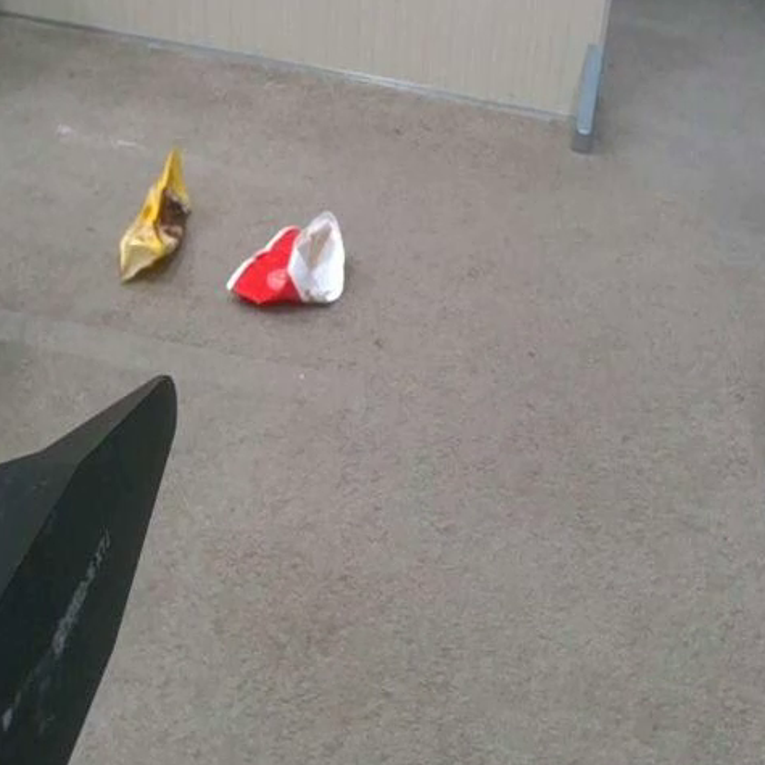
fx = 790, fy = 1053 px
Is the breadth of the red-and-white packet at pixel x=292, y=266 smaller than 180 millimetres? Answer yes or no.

Yes.

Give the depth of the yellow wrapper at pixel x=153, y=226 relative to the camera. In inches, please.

38.5 inches, roughly.

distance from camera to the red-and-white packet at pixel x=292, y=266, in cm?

The camera is 92.2 centimetres from the red-and-white packet at pixel x=292, y=266.

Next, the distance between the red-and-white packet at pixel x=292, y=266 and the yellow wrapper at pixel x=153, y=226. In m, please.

Approximately 0.197 metres.

